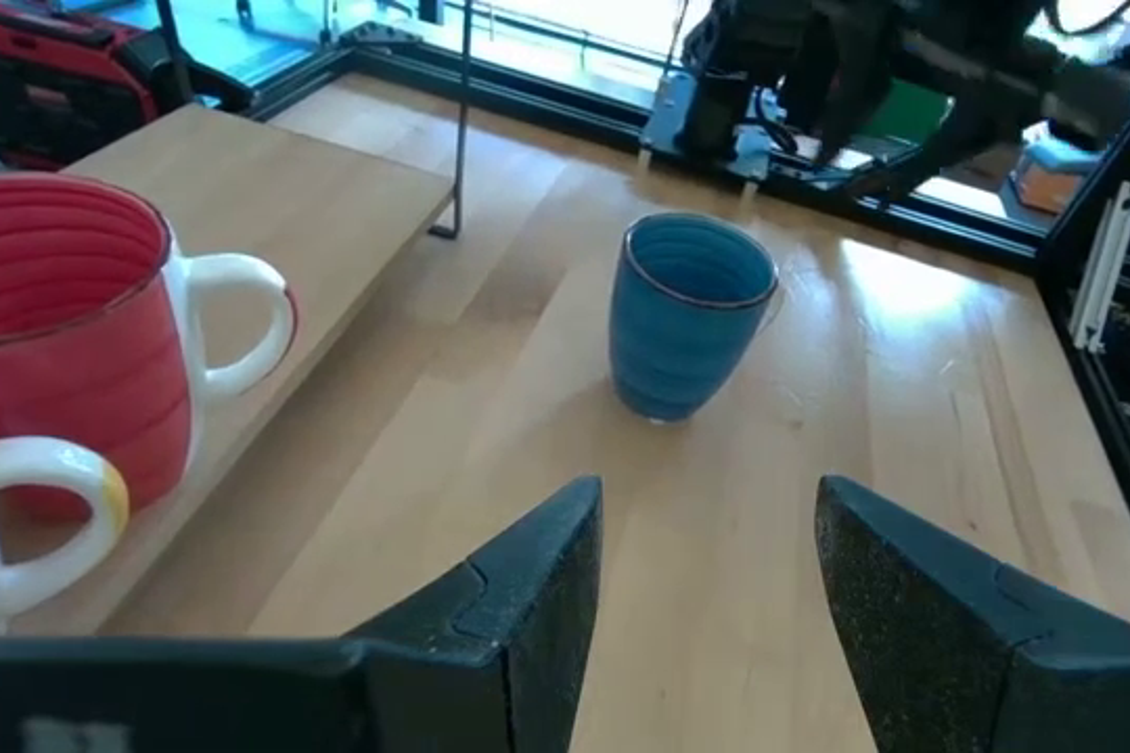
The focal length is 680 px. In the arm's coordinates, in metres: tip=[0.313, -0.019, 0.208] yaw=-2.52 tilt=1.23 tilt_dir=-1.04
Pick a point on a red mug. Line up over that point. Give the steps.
Red mug: at (91, 375)
Spot straight below the gripper: below the picture
Error right in the picture ≈ -0.161 m
Error up in the picture ≈ 0.083 m
Picture right, in the arm's axes = (cos(yaw), sin(yaw)) = (cos(-2.52), sin(-2.52)) = (-0.813, -0.582)
Picture up, in the arm's axes = (-sin(yaw), cos(yaw)) = (0.582, -0.813)
Move = error right · picture right + error up · picture up = -0.161 · (-0.813, -0.582) + 0.083 · (0.582, -0.813) = (0.179, 0.026) m
Target = tip + move = (0.313, -0.019) + (0.179, 0.026) = (0.492, 0.007) m
Distance to move = √(0.179² + 0.026²) = 0.181 m
Lined up before moving (within 0.02 m)? 0.181 ≥ 0.02, so no
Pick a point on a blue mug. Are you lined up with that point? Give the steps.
Blue mug: at (695, 275)
Spot straight below the gripper: below the picture
Error right in the picture ≈ 0.051 m
Error up in the picture ≈ 0.284 m
Picture right, in the arm's axes = (cos(yaw), sin(yaw)) = (cos(-2.52), sin(-2.52)) = (-0.813, -0.582)
Picture up, in the arm's axes = (-sin(yaw), cos(yaw)) = (0.582, -0.813)
Move = error right · picture right + error up · picture up = 0.051 · (-0.813, -0.582) + 0.284 · (0.582, -0.813) = (0.124, -0.261) m
Target = tip + move = (0.313, -0.019) + (0.124, -0.261) = (0.437, -0.280) m
Distance to move = √(0.124² + (-0.261)²) = 0.289 m
Lined up (within 0.02 m)? 0.289 ≥ 0.02, so no
